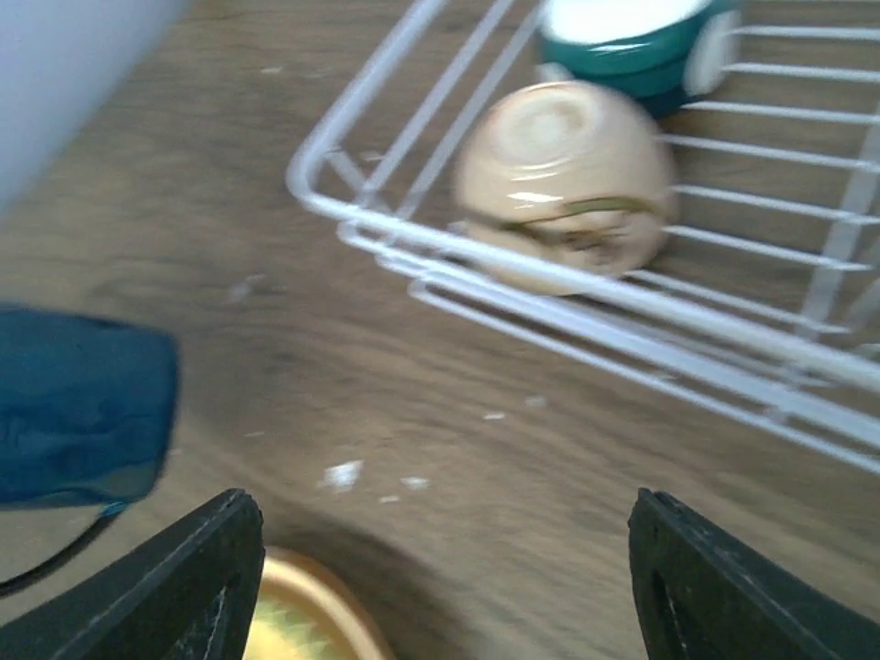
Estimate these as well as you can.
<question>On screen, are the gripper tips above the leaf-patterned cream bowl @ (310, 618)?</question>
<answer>Yes.</answer>
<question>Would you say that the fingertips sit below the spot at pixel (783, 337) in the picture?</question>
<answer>Yes.</answer>
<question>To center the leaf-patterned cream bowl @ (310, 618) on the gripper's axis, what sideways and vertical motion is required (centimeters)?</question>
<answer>You'd move 5.7 cm left and 13.6 cm down.</answer>
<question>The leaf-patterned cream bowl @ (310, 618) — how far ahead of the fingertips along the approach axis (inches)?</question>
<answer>3.2 in.</answer>
